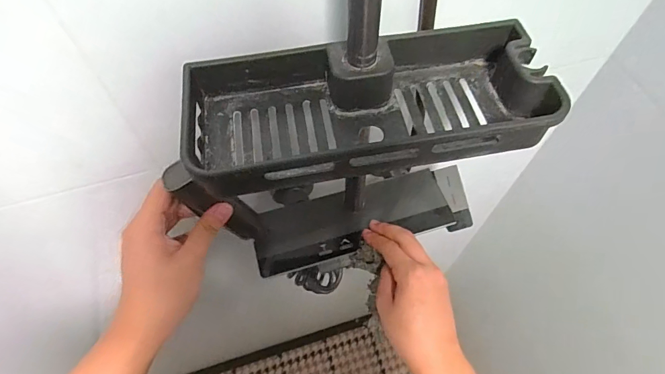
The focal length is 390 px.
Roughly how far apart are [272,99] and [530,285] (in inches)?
33.48

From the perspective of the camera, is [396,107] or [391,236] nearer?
[396,107]

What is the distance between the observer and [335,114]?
0.33 meters

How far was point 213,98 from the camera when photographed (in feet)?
1.11

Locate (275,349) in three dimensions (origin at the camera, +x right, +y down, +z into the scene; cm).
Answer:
(-20.1, 57.5, 139.5)

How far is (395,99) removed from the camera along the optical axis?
33.6cm

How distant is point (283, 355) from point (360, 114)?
125.7 centimetres

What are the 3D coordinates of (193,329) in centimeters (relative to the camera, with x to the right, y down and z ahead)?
(-46.9, 48.2, 133.0)

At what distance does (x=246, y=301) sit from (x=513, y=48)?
4.201 feet

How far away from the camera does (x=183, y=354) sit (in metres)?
1.32

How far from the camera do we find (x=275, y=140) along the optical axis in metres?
0.32

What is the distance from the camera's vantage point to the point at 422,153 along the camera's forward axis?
28.6cm

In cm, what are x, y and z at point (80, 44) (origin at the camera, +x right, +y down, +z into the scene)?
(-19.2, -10.9, 30.1)

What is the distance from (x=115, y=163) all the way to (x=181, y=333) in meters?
1.07

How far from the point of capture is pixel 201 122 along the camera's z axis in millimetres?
326

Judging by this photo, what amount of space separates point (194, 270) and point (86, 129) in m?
0.17

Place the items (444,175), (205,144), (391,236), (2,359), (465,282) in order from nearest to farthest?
1. (205,144)
2. (391,236)
3. (444,175)
4. (2,359)
5. (465,282)

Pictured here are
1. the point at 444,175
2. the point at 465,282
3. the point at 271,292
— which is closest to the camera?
the point at 444,175

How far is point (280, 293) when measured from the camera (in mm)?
1419

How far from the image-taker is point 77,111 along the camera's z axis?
1.151ft

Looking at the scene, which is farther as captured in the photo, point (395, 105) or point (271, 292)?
point (271, 292)

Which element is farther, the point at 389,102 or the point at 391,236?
the point at 391,236

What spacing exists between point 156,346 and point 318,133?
0.23 meters
